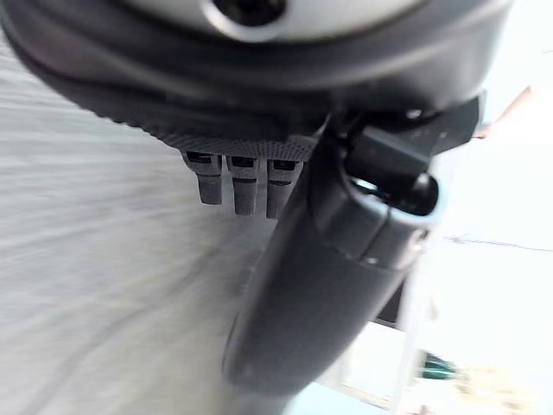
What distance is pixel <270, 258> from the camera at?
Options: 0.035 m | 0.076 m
0.076 m

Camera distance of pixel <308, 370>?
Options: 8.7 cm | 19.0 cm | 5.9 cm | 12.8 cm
8.7 cm

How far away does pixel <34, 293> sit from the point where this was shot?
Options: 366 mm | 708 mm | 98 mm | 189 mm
189 mm

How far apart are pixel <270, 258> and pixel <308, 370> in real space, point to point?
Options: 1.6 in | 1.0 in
1.6 in

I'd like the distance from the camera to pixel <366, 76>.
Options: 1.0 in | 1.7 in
1.7 in

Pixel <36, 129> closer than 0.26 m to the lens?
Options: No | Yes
Yes

